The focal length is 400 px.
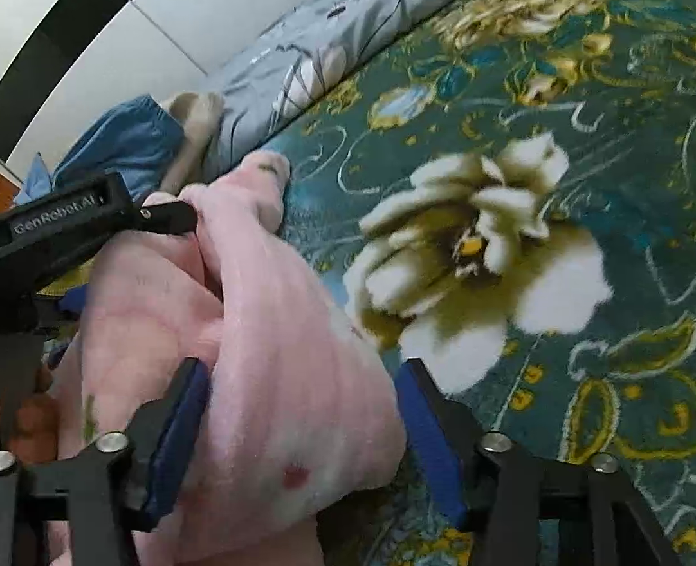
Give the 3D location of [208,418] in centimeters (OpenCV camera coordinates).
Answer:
(-3.7, 3.8, 9.9)

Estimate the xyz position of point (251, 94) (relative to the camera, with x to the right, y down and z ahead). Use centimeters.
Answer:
(-13.8, -27.9, 52.4)

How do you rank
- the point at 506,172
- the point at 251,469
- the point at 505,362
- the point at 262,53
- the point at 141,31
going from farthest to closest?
the point at 141,31
the point at 262,53
the point at 506,172
the point at 505,362
the point at 251,469

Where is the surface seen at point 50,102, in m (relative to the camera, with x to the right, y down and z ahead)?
(-1.365, -0.843, 1.307)

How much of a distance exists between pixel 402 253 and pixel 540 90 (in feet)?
0.504

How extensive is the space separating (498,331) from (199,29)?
1778 mm

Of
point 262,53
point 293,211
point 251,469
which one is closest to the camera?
point 251,469

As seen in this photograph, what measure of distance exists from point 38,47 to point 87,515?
6.683 ft

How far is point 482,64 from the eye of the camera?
0.287 metres

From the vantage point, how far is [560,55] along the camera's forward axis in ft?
0.754

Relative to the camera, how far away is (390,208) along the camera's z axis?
25.8 centimetres

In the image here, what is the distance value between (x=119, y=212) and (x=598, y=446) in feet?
0.639

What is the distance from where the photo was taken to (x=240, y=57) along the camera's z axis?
43.08 inches

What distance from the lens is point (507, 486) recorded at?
6.6 centimetres

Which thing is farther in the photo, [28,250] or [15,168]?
[15,168]

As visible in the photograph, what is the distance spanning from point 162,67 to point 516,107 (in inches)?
67.46

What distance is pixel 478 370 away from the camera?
0.159 m

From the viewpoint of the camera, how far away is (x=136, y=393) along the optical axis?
0.103 metres

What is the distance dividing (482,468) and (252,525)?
0.241 feet

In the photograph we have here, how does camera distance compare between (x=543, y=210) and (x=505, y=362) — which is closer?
(x=505, y=362)

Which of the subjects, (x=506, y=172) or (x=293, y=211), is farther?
(x=293, y=211)

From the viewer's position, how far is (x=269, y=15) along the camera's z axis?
1.405 m

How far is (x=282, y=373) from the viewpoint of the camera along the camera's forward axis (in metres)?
0.113
